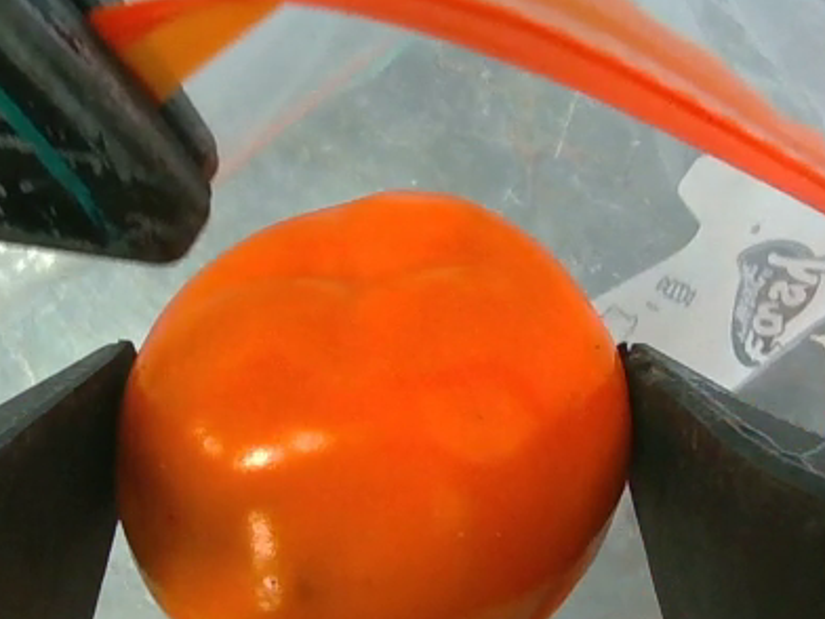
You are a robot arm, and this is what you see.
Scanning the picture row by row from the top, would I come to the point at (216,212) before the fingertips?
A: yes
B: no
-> A: yes
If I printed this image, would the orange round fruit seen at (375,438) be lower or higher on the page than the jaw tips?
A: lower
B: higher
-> A: lower
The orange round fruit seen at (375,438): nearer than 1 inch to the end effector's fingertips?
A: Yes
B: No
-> B: No
